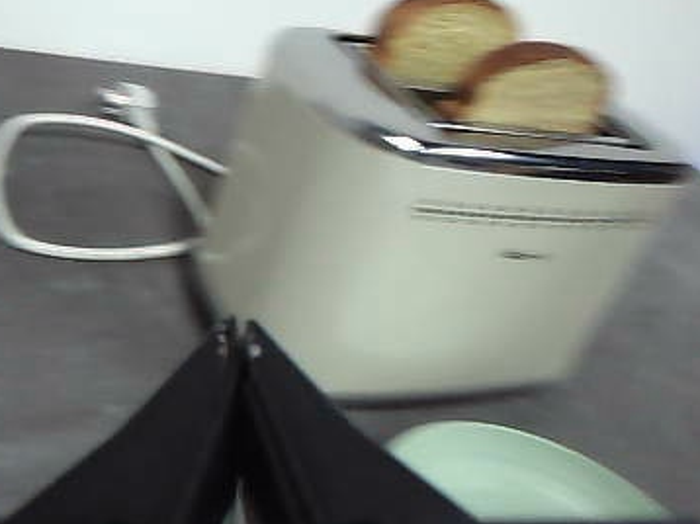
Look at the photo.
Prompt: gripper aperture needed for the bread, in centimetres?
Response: 4.9

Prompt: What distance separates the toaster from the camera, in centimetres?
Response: 45.4

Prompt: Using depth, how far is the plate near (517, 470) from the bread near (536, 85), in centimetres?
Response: 21.2

